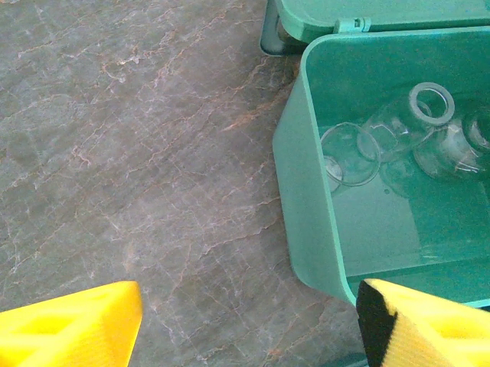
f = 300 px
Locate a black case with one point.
not found

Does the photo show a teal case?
yep

